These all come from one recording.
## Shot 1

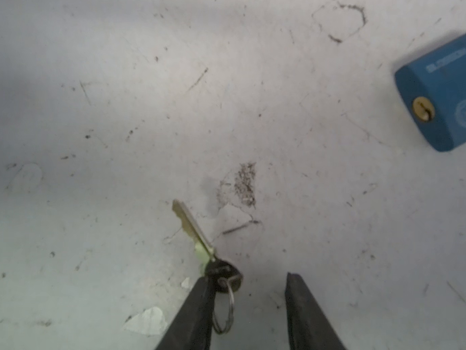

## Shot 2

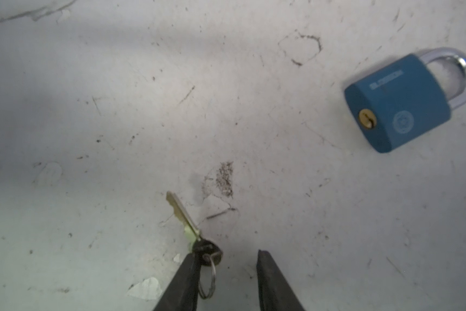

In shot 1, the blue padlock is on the right.
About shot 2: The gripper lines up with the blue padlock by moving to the right.
